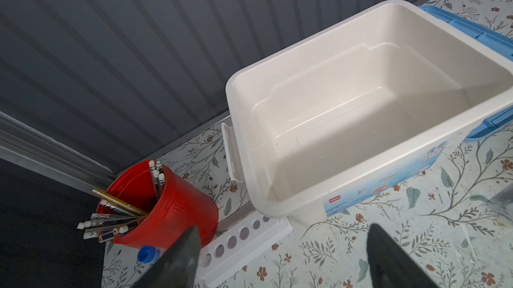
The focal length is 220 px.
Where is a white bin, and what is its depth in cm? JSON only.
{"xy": [350, 109], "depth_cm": 46.9}
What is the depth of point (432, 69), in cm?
34.2
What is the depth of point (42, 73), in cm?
38.4
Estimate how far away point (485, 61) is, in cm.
26.2
